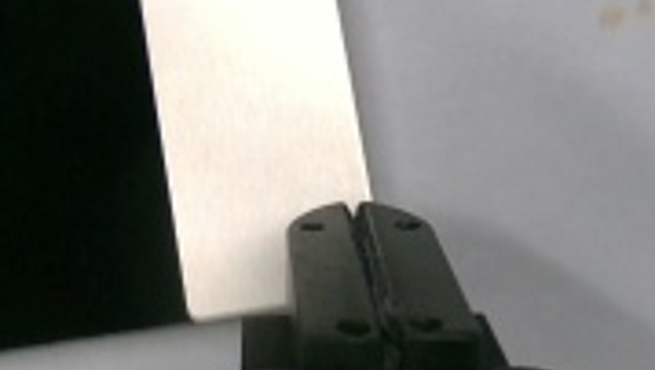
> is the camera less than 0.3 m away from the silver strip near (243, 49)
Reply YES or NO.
YES
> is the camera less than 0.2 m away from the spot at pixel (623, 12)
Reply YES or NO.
YES
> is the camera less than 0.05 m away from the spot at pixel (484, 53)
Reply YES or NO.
NO
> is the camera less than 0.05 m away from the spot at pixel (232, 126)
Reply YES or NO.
NO
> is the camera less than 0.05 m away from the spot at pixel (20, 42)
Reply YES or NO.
NO
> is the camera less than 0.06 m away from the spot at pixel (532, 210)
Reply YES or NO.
NO
